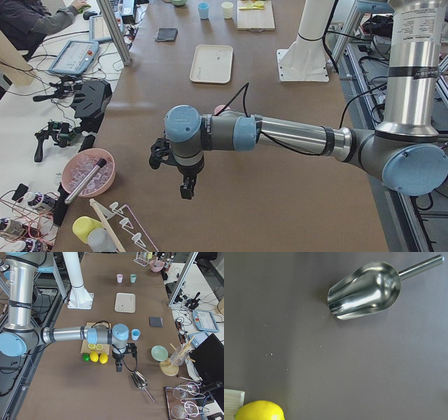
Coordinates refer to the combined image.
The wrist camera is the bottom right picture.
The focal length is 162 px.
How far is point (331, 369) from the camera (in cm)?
35.5
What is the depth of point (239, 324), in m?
0.33
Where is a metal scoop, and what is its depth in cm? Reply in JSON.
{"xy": [364, 290], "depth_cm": 33.4}
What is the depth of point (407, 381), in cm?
37.8
